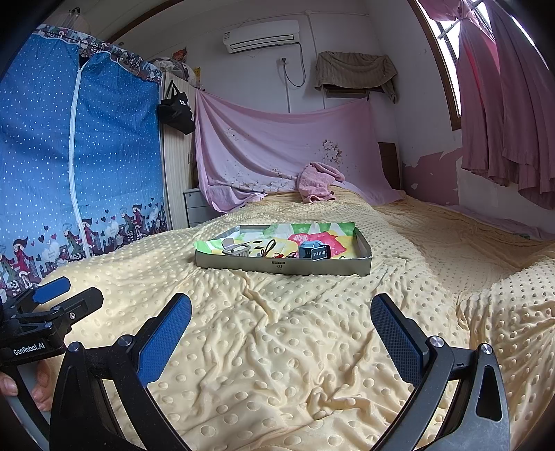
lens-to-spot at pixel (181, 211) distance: 1.6 metres
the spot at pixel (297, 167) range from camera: 1.7 metres
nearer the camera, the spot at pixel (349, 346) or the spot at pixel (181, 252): the spot at pixel (349, 346)
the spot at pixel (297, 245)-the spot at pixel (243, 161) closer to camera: the spot at pixel (297, 245)
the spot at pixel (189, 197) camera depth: 1.6 metres
